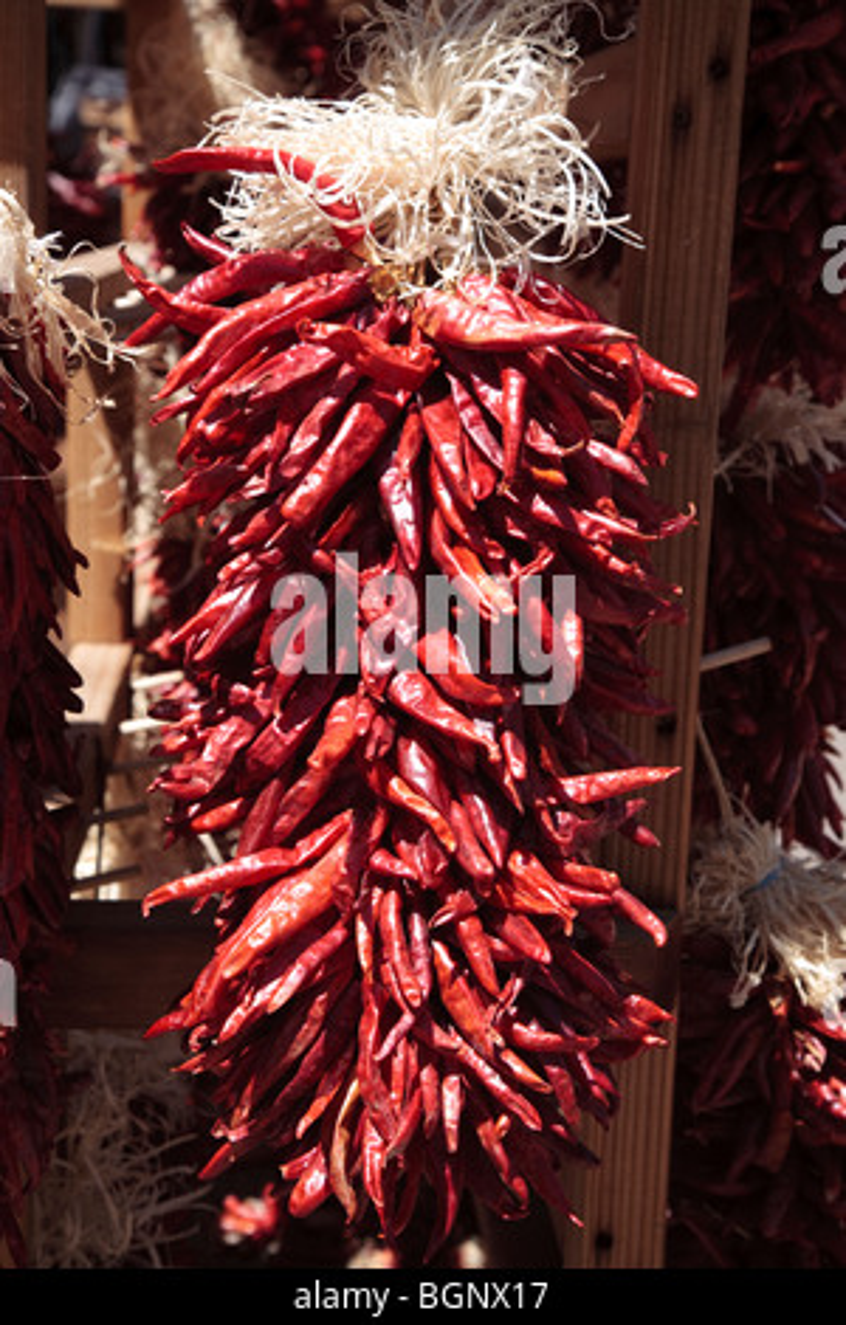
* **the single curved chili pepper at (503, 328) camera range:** 980 millimetres.
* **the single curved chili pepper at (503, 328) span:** 95 millimetres.
